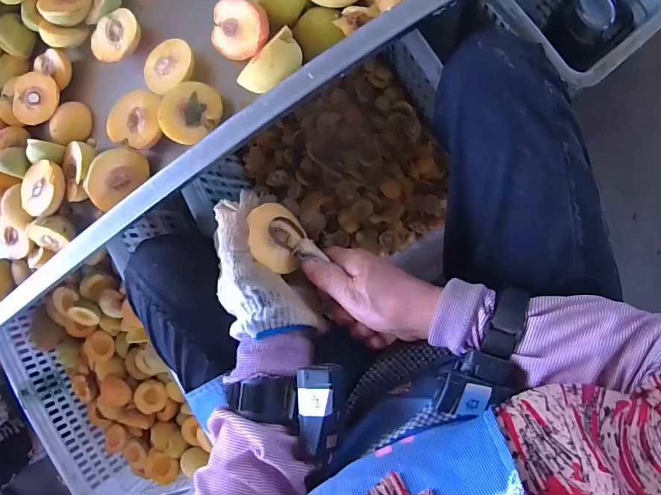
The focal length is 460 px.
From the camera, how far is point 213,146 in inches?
14.47

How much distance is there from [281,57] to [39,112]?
11.21 inches

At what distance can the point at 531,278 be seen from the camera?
325 millimetres

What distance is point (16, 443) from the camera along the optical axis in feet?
2.428

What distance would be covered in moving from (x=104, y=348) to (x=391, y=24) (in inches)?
27.35

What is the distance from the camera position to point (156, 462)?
0.723 meters

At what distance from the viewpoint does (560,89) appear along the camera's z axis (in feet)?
1.071

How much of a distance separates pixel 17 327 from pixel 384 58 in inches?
33.08

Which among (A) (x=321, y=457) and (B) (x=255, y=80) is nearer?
(A) (x=321, y=457)

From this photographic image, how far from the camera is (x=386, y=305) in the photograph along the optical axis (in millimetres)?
332

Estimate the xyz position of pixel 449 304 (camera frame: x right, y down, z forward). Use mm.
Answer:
(86, 41, 319)

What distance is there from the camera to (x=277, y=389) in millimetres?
341

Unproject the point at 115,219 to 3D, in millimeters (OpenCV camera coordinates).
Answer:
(-198, -26, 390)

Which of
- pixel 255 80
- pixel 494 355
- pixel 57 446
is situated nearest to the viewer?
pixel 494 355

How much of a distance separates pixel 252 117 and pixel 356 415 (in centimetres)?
26.5

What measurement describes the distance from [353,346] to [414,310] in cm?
8.7

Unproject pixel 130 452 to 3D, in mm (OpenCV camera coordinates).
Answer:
(-367, 406, 757)

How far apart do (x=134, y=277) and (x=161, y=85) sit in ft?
0.597

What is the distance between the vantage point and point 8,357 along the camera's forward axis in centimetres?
65.7

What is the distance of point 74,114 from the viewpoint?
0.420m

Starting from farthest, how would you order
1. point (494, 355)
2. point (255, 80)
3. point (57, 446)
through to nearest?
1. point (57, 446)
2. point (255, 80)
3. point (494, 355)

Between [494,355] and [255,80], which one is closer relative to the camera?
[494,355]
